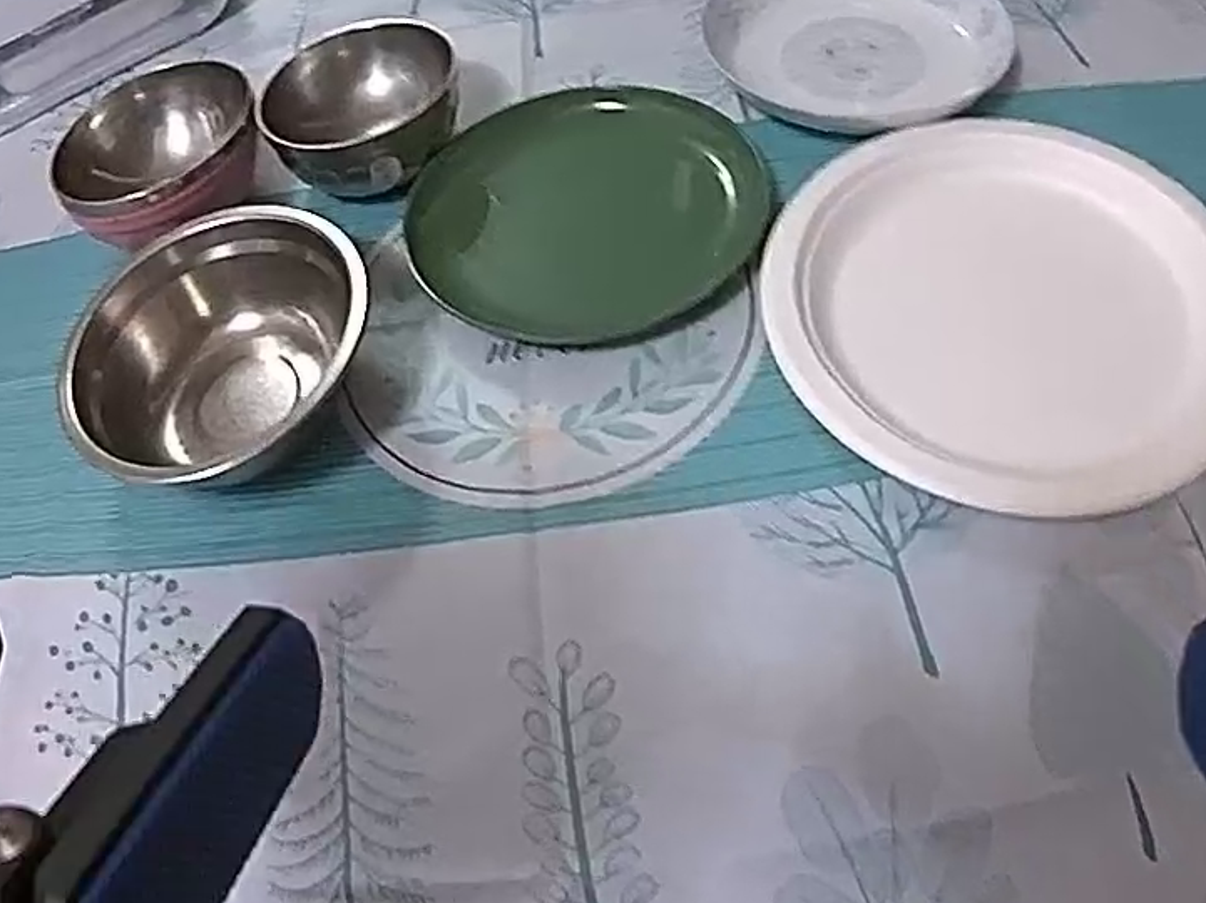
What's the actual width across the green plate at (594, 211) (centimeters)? 18 cm
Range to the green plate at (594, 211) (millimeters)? 488 mm
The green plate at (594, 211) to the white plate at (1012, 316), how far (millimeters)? 203 mm
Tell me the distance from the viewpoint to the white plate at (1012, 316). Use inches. 18 in
